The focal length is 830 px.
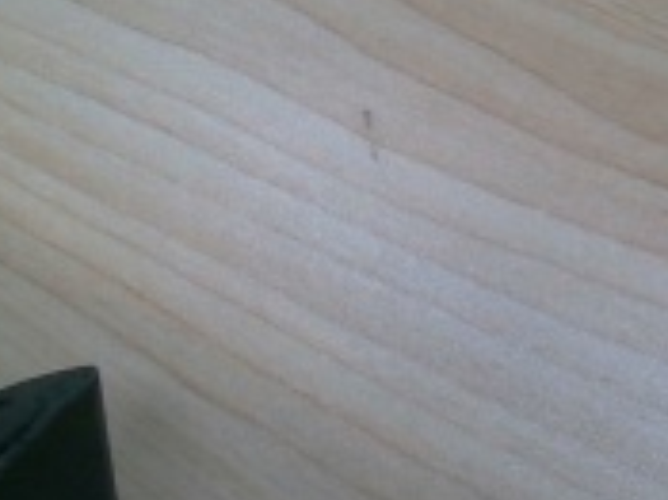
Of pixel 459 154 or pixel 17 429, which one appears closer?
pixel 17 429

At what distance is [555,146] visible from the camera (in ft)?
0.42

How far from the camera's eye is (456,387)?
110 mm

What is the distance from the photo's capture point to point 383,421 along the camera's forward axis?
11.0 centimetres

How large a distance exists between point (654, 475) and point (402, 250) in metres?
0.05

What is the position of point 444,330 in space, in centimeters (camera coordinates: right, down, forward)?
(1.6, 1.1, 11.5)

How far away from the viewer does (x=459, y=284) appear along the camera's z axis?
11.8 cm

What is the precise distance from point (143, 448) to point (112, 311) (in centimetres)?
2.2

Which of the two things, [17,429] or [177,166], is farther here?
[177,166]

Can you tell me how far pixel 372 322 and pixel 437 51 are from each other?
0.165 ft

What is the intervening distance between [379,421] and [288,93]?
0.06 metres

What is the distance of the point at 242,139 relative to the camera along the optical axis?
13.7cm

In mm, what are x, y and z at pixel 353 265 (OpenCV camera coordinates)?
(3, 2, 122)

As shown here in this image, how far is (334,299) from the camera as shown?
0.12 m

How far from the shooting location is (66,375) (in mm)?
92

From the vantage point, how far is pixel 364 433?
109 mm

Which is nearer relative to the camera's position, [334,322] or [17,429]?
[17,429]

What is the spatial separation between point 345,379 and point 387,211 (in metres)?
0.03

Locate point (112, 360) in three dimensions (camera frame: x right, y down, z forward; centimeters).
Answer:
(-3.1, 1.6, 12.2)

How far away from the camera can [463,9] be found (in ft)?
0.47
